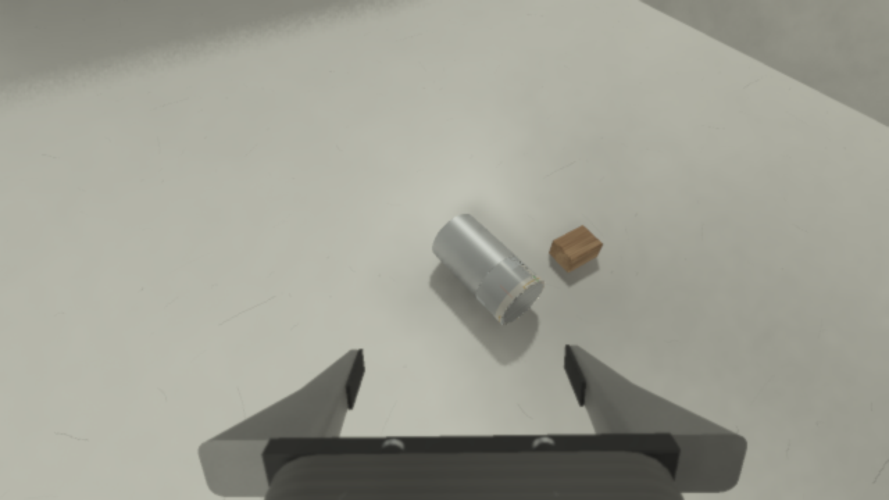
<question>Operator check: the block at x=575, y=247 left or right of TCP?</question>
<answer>Right</answer>
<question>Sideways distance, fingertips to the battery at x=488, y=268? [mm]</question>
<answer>Right: 15 millimetres</answer>
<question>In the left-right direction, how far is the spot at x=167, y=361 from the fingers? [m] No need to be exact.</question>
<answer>Left: 0.16 metres</answer>
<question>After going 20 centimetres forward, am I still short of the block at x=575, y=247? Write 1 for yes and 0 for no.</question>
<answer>0</answer>
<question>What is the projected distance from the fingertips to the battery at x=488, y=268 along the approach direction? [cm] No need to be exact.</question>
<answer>Approximately 9 centimetres</answer>
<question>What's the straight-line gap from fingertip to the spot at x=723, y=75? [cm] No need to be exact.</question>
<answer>Approximately 42 centimetres</answer>
